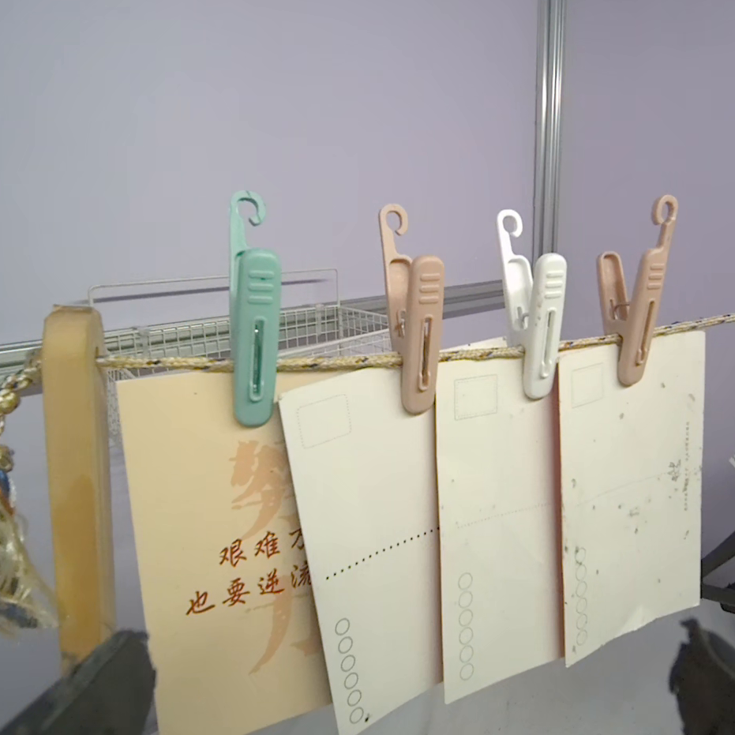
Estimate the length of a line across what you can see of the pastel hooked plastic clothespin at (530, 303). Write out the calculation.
Actual size ~ 2.6 cm
Edge pixels: (505, 306), (564, 300)
Size in the image = sqrt((564 - 505)**2 + (306 - 300)**2) = 59 px
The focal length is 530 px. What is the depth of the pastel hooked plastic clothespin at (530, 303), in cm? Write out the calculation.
Depth = focal length * actual size / size in the image = 530 * 2.6 / 59 = 23.4 cm
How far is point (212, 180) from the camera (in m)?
0.530
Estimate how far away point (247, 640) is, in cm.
21.2
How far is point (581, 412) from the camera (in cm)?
25.5
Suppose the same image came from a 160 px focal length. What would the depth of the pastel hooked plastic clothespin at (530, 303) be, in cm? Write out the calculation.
Depth = focal length * actual size / size in the image = 160 * 2.6 / 59 = 7.1 cm
